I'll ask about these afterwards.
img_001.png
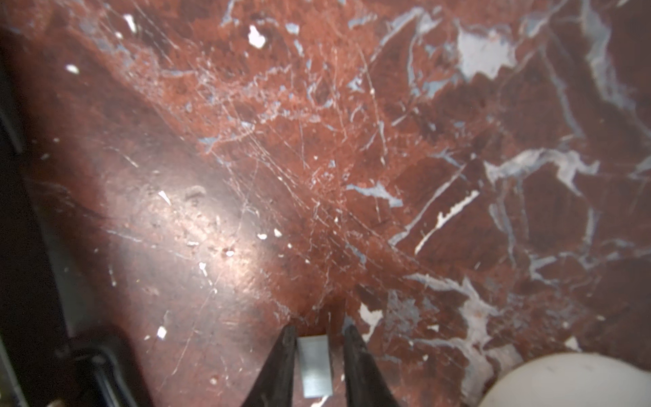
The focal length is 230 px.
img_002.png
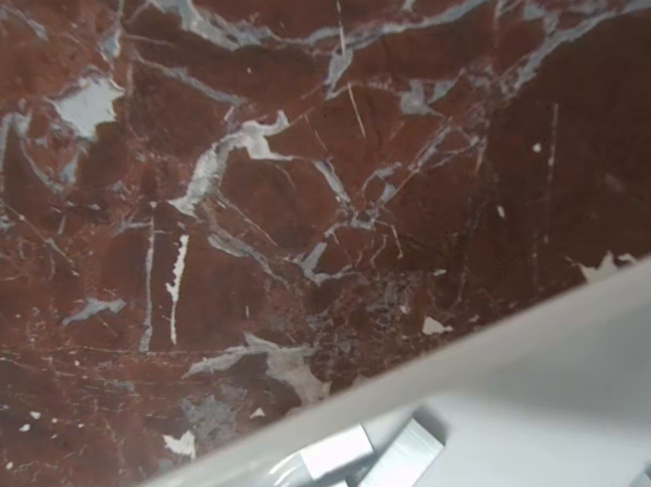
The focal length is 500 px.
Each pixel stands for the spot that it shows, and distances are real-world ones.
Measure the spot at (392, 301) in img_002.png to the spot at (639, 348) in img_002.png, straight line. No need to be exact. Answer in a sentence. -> The spot at (392, 301) in img_002.png and the spot at (639, 348) in img_002.png sit about 71 millimeters from each other.
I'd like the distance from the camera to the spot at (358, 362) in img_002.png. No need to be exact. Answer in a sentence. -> The distance between the lens and the spot at (358, 362) in img_002.png is 150 millimeters.
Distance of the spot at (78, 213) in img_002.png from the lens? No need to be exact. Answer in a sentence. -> From the lens, the spot at (78, 213) in img_002.png is about 175 millimeters away.
